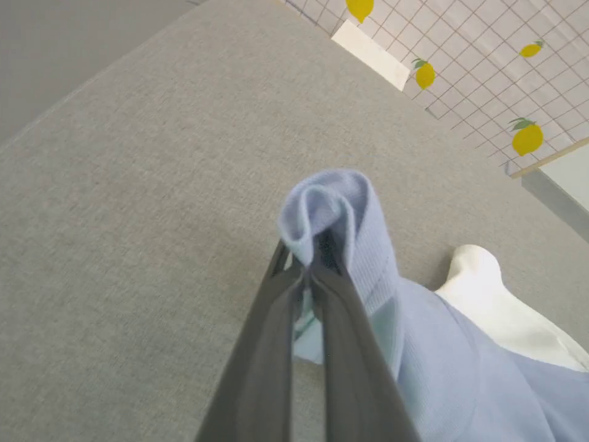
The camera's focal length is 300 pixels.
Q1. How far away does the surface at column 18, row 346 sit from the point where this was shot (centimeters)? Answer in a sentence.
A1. I'd say 14.6 centimetres.

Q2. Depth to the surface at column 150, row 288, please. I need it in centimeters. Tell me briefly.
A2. Depth: 17.5 centimetres.

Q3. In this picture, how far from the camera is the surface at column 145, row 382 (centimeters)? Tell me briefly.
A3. About 15.9 centimetres from the camera.

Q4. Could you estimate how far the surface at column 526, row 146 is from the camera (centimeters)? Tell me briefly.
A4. Roughly 76.9 centimetres.

